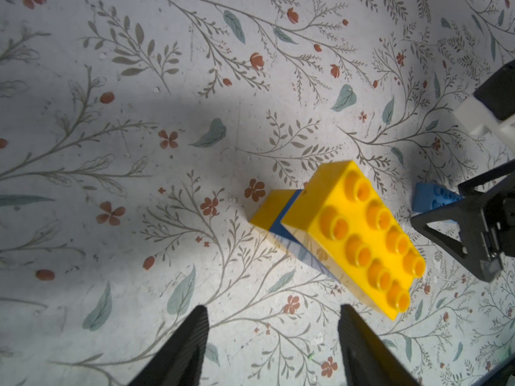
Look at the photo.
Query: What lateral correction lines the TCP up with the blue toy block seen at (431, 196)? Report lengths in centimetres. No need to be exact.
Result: right 17 centimetres
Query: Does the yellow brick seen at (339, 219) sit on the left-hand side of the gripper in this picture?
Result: no
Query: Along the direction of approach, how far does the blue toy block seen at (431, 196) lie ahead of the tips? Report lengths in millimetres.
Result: 143 millimetres
